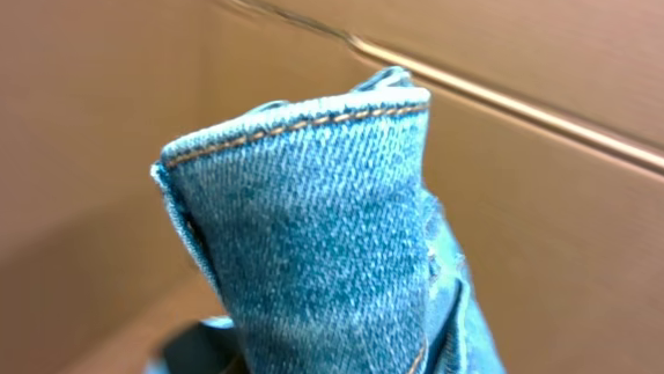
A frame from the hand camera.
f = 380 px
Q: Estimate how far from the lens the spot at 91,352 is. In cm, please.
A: 50.0 centimetres.
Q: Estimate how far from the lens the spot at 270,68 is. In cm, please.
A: 45.3 centimetres.
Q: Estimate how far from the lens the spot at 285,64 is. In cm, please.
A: 44.3 centimetres.
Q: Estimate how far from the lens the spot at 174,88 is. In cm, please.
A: 46.3 centimetres.
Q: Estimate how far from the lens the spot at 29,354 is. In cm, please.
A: 40.7 centimetres.
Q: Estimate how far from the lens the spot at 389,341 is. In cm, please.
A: 6.6 centimetres.
